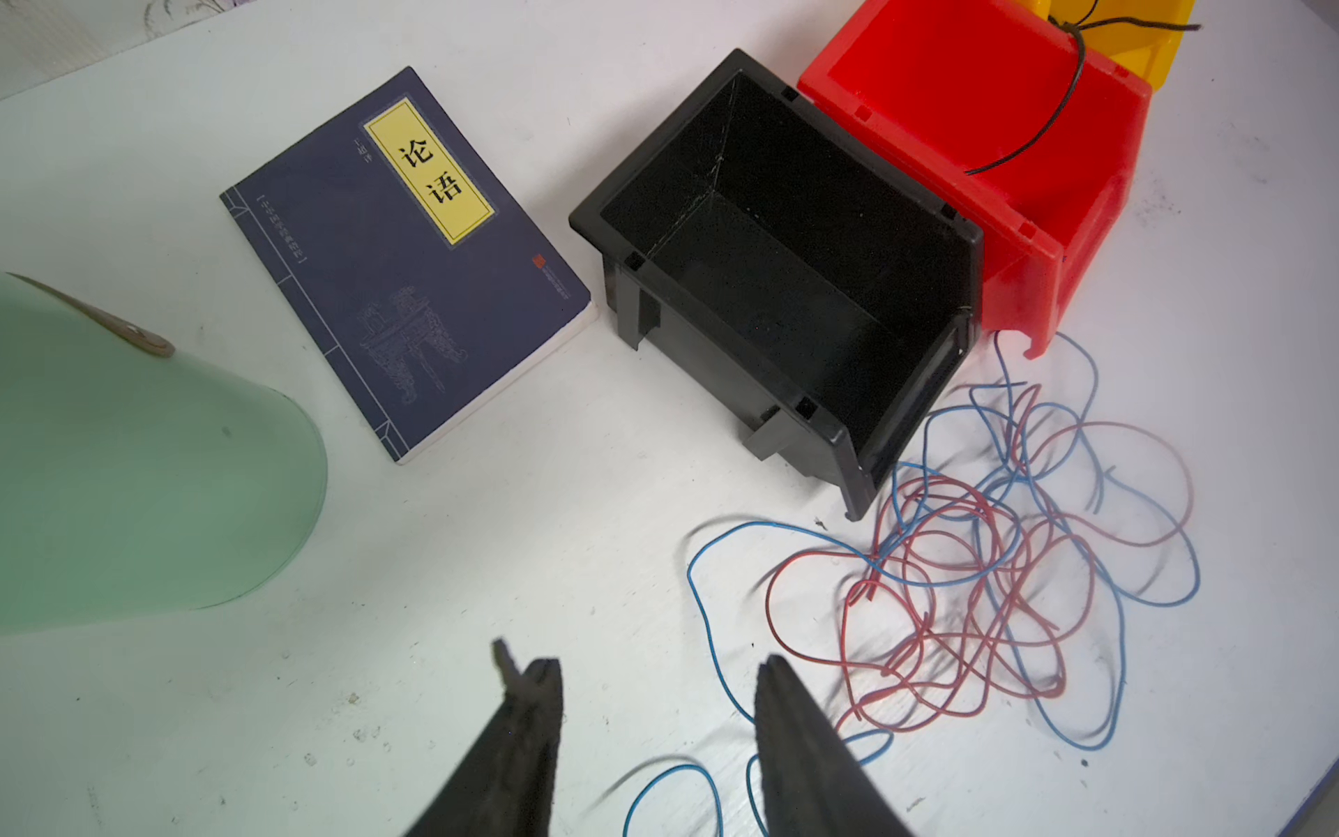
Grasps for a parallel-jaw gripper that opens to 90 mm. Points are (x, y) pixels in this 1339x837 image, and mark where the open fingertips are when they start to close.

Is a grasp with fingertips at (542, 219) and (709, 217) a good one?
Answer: Yes

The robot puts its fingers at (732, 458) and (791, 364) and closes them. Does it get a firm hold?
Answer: Yes

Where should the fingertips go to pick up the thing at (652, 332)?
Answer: [[658, 395], [730, 308]]

